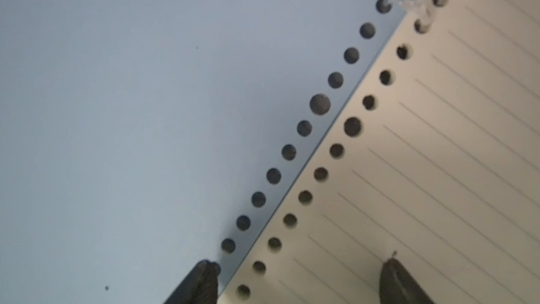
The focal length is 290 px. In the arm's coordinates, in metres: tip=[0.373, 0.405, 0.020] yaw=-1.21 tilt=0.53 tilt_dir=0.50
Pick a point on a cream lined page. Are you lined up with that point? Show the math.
Cream lined page: pixel (526, 166)
Going straight down, the gripper lands at: (301, 266)
Offset right in the image ≈ 0.075 m
Offset up in the image ≈ 0.034 m
Image right, in the arm's axes = (cos(yaw), sin(yaw)) = (cos(-1.21), sin(-1.21)) = (0.353, -0.936)
Image up, in the arm's axes = (-sin(yaw), cos(yaw)) = (0.936, 0.353)
Move = offset right × image right + offset up × image up = 0.075 × (0.353, -0.936) + 0.034 × (0.936, 0.353) = (0.058, -0.058) m
New position = tip + move = (0.373, 0.405) + (0.058, -0.058) = (0.431, 0.347) m
Distance to move = √(0.058² + (-0.058)²) = 0.082 m
Lined up (within 0.02 m)? 0.082 ≥ 0.02, so no
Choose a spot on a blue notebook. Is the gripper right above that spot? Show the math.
Blue notebook: pixel (195, 72)
Going straight down, the gripper lands at: (301, 266)
Offset right in the image ≈ -0.040 m
Offset up in the image ≈ 0.063 m
Image right, in the arm's axes = (cos(yaw), sin(yaw)) = (cos(-1.21), sin(-1.21)) = (0.353, -0.936)
Image up, in the arm's axes = (-sin(yaw), cos(yaw)) = (0.936, 0.353)
Move = offset right × image right + offset up × image up = -0.040 × (0.353, -0.936) + 0.063 × (0.936, 0.353) = (0.045, 0.060) m
New position = tip + move = (0.373, 0.405) + (0.045, 0.060) = (0.418, 0.465) m
Distance to move = √(0.045² + 0.060²) = 0.075 m
Lined up (within 0.02 m)? 0.075 ≥ 0.02, so no
